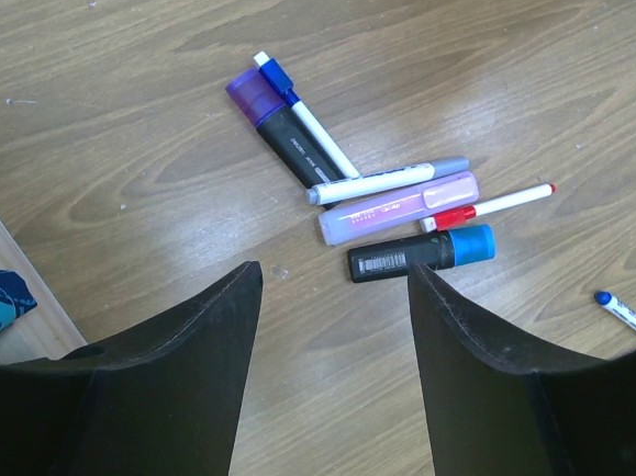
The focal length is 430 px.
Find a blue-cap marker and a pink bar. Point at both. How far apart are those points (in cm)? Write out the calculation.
Blue-cap marker: at (420, 255), depth ≈ 30.1 cm
Pink bar: at (399, 207), depth ≈ 30.0 cm
Gap across the image ≈ 3.6 cm
Depth gap = 30.1 - 30.0 = 0.1 cm
Straight-line distance = √(gap across the image² + depth gap²) = √(3.6² + 0.1²) = 3.6 cm
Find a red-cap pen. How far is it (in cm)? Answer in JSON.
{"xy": [487, 207], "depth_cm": 31.9}
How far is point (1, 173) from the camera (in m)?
0.265
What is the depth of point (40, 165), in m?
0.270
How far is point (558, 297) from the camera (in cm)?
33.7
